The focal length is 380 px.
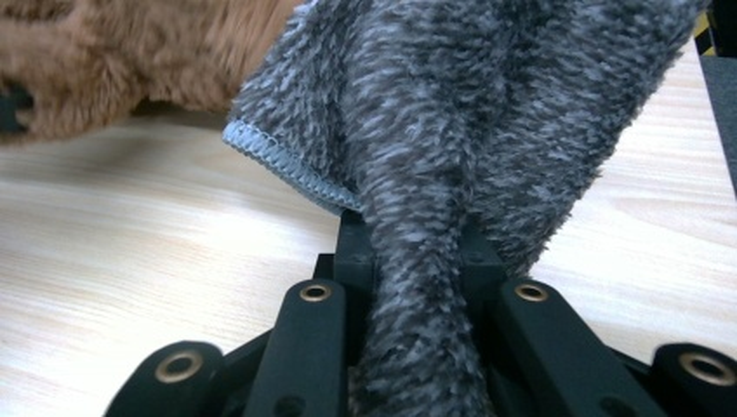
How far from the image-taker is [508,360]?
2.63 inches

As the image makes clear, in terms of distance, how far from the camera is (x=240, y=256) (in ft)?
0.66

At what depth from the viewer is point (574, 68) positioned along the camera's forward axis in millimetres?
85

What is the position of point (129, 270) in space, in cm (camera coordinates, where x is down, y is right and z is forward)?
(3.3, -12.8, 20.2)

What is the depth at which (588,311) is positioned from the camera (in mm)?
170

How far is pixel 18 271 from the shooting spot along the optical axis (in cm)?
20.8

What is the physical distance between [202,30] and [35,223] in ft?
0.50

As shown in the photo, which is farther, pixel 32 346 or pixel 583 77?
pixel 32 346

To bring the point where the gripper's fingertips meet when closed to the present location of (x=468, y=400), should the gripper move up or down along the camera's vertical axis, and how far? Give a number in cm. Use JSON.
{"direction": "down", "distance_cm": 2.8}

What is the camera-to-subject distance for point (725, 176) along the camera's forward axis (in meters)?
0.20

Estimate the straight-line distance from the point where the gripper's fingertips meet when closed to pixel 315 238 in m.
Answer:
0.10

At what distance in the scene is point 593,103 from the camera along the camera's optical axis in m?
0.09

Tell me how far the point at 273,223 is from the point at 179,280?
5.6 centimetres

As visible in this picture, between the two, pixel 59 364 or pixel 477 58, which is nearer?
pixel 477 58

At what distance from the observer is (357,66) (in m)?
0.09

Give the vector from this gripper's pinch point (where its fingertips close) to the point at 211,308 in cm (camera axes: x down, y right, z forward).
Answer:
(4.3, -8.6, 7.4)

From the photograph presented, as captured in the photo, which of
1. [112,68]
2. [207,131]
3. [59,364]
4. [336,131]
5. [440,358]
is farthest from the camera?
[207,131]

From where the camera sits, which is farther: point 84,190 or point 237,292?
point 84,190

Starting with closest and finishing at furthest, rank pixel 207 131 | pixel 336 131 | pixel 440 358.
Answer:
pixel 440 358 → pixel 336 131 → pixel 207 131

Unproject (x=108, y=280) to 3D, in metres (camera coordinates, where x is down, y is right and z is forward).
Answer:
(0.039, -0.138, 0.200)

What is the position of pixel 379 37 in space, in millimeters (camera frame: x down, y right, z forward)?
(-37, 3, 82)

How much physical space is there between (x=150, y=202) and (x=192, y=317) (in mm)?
81

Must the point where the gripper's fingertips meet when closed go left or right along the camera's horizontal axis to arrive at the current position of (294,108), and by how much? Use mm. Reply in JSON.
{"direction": "left", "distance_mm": 26}

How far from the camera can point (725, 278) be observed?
0.17 m

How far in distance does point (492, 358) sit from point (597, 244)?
5.65 inches

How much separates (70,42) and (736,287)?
1.145 ft

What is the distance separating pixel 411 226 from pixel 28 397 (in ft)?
0.68
